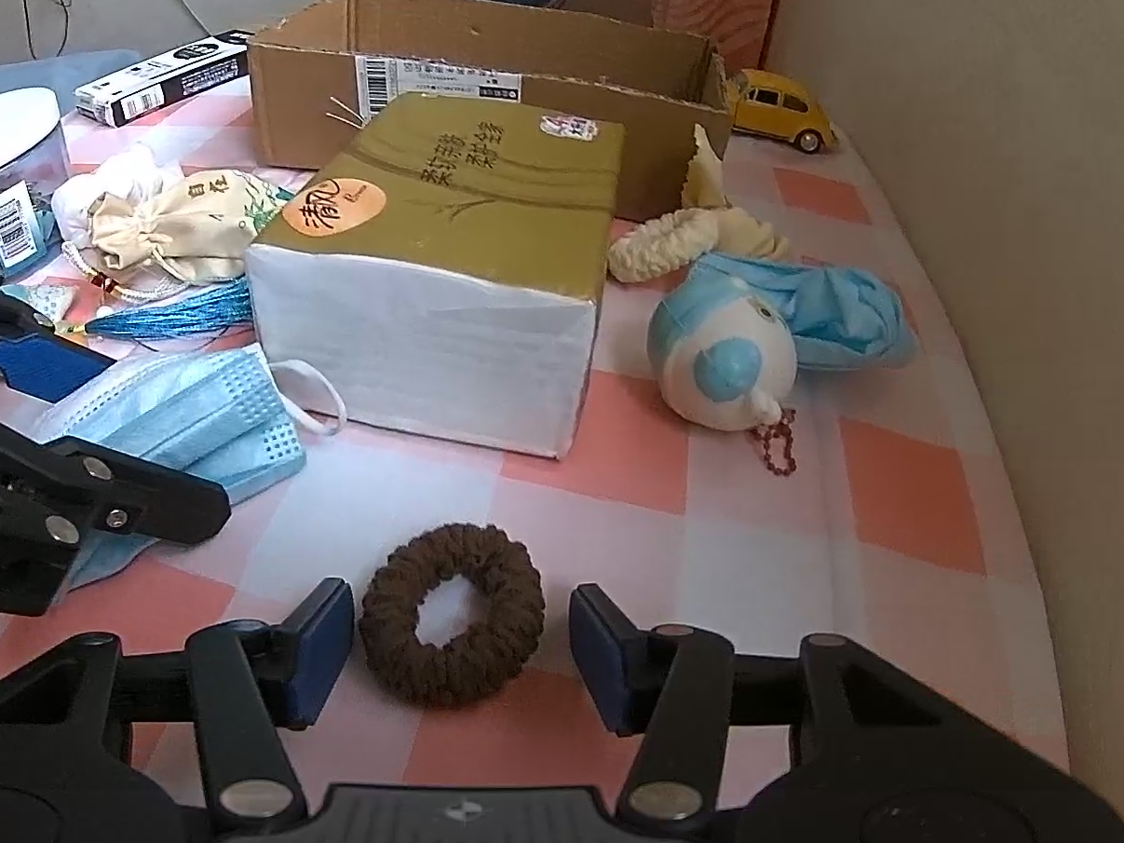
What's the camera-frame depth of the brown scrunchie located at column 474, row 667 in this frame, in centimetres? 14.6
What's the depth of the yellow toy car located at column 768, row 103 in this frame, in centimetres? 39.1
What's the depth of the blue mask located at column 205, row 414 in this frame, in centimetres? 16.4
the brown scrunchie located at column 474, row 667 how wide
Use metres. 0.042
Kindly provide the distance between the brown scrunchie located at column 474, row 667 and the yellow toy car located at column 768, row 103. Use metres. 0.416
